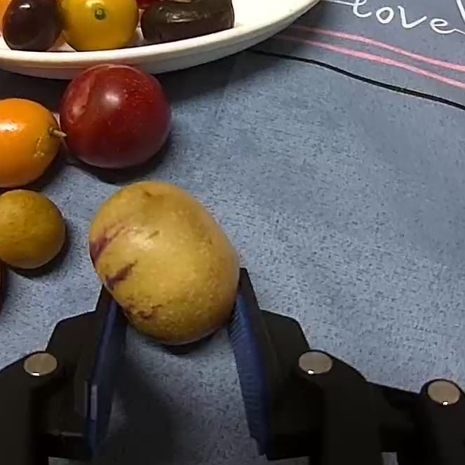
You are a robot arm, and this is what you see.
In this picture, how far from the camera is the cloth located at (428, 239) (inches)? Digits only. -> 5.4
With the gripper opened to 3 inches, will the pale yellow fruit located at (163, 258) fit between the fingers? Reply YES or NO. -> YES.
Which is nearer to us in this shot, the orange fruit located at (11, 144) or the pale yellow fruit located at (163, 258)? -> pale yellow fruit
